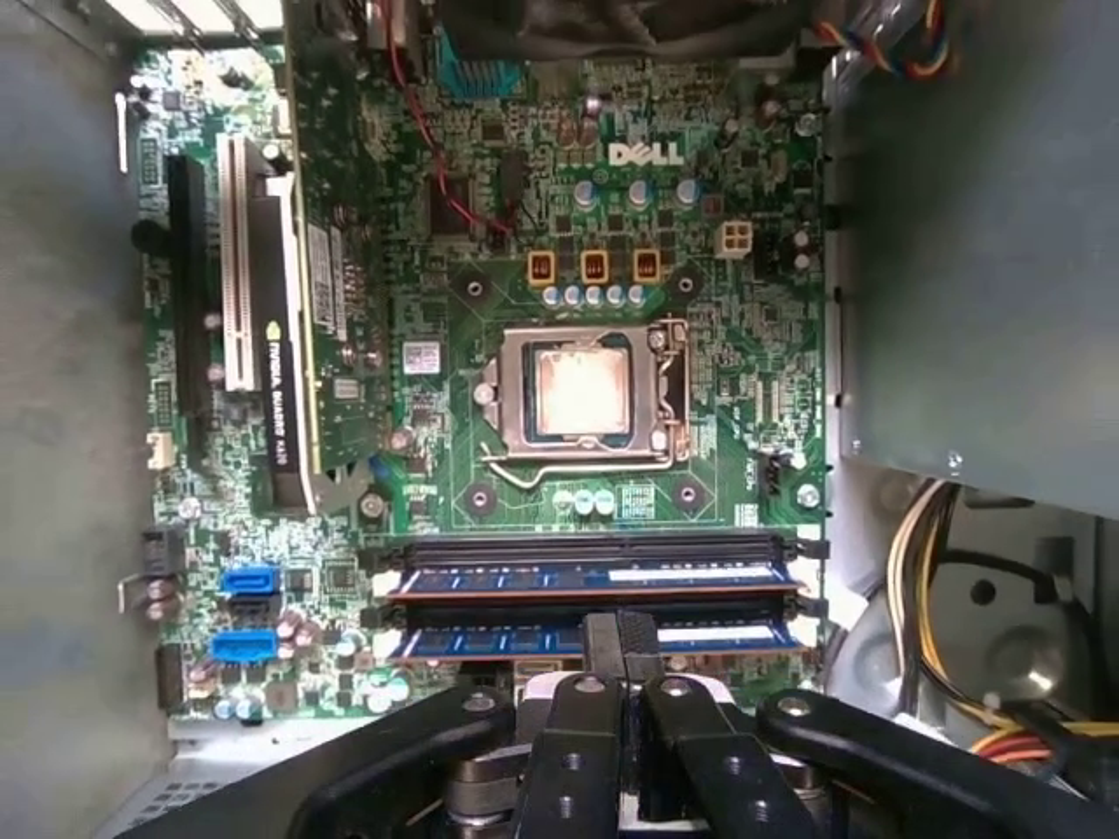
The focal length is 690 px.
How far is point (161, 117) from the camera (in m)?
0.244
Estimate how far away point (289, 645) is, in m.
0.250
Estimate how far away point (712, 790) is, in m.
0.084
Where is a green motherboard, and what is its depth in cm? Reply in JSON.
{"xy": [626, 270], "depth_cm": 24.6}
